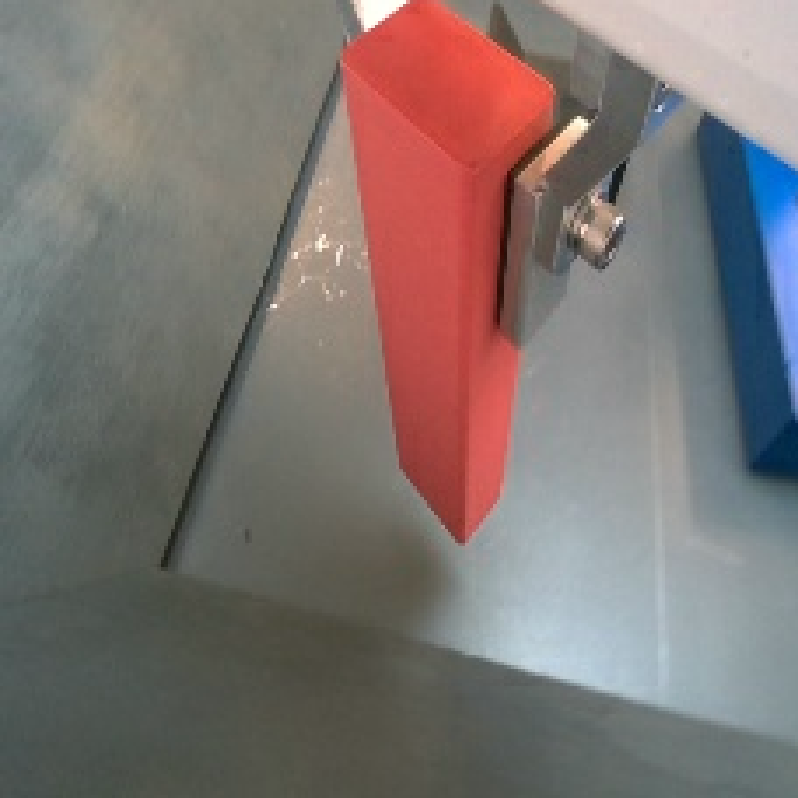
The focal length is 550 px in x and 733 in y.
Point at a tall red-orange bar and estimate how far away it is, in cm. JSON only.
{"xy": [439, 113], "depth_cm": 10.9}
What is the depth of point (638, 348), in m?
0.347
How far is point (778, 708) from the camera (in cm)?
26.2
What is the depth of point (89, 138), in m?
0.283
